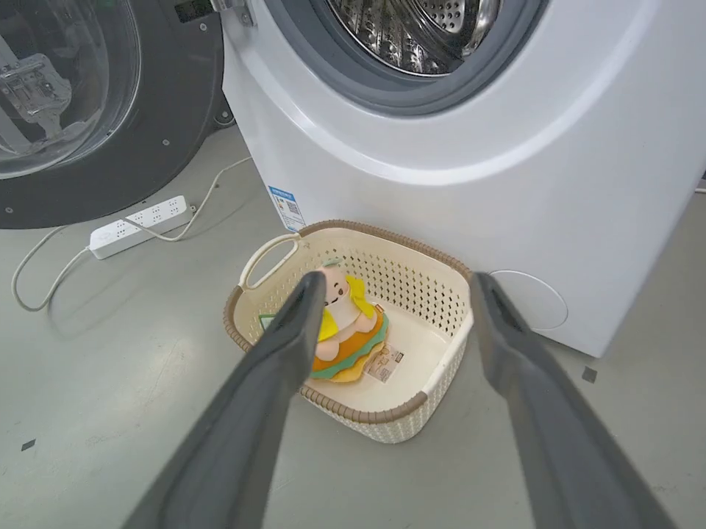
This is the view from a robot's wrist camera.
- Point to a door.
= (161,132)
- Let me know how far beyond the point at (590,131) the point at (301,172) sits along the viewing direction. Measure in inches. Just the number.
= 12.3
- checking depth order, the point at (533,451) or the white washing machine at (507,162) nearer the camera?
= point at (533,451)
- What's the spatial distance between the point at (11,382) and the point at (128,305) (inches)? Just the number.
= 9.1
